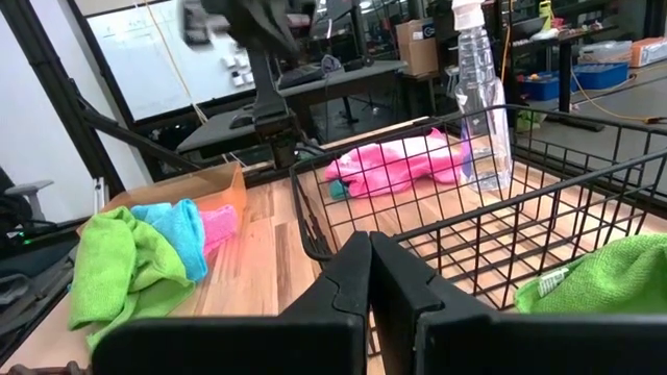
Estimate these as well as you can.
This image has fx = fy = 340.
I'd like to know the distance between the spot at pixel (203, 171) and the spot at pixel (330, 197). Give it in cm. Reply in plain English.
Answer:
As the crow flies, the spot at pixel (203, 171) to the spot at pixel (330, 197) is 29.0 cm.
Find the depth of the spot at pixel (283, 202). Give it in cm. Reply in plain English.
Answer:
In camera coordinates, the spot at pixel (283, 202) has a depth of 63.4 cm.
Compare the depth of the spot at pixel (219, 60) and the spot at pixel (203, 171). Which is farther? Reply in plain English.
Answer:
Of the spot at pixel (219, 60) and the spot at pixel (203, 171), the one farther from the camera is the spot at pixel (219, 60).
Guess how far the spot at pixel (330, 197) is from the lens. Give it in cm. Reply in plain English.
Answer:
The spot at pixel (330, 197) lies at roughly 59.8 cm from the camera.
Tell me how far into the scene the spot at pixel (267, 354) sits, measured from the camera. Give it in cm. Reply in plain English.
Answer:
The camera sees the spot at pixel (267, 354) at a depth of 3.5 cm.
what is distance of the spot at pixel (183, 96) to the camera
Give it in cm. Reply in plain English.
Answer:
Seen from the camera, the spot at pixel (183, 96) lies at a depth of 330.9 cm.
